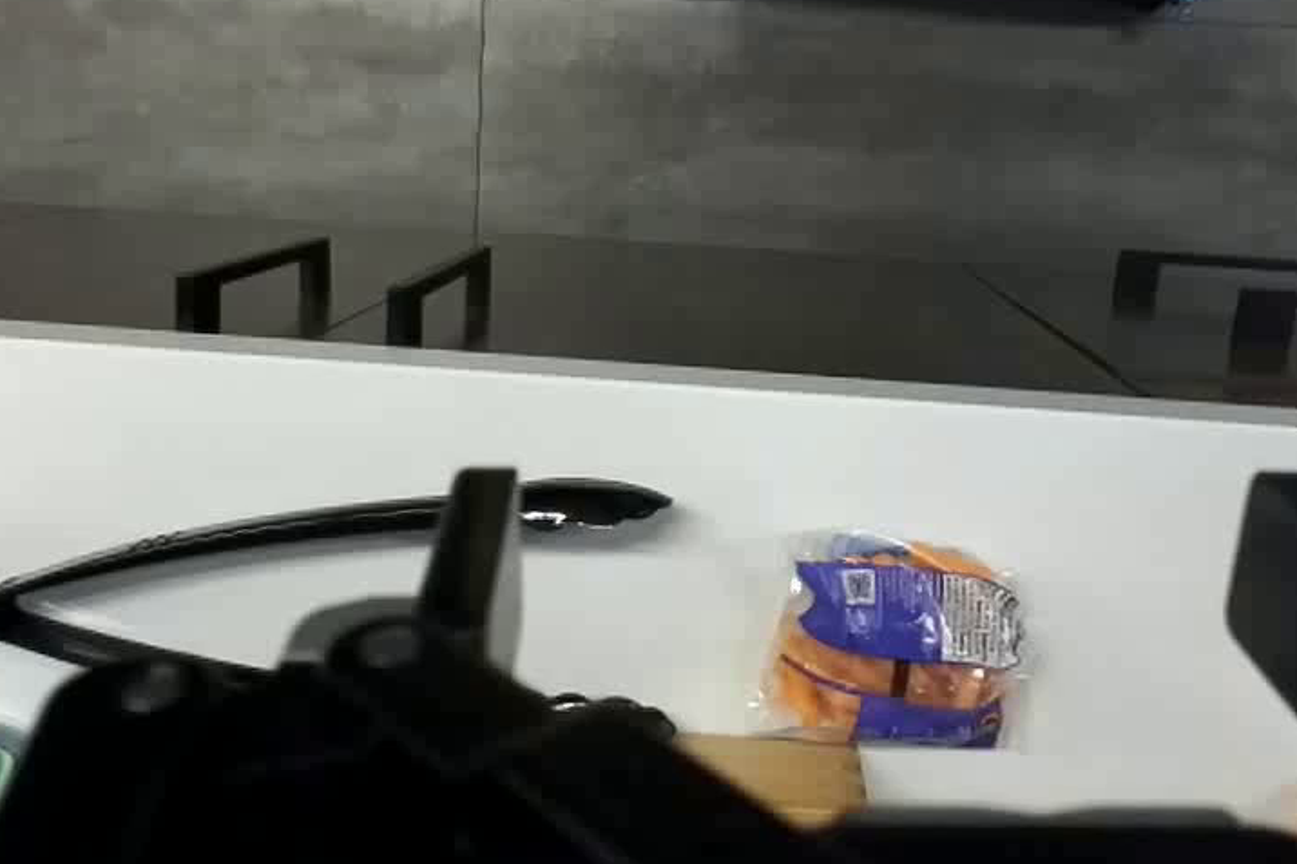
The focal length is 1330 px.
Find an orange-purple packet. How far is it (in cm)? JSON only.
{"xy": [899, 643], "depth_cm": 54.3}
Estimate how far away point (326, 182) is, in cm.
190.5
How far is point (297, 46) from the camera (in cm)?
187.6
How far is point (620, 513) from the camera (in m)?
0.54
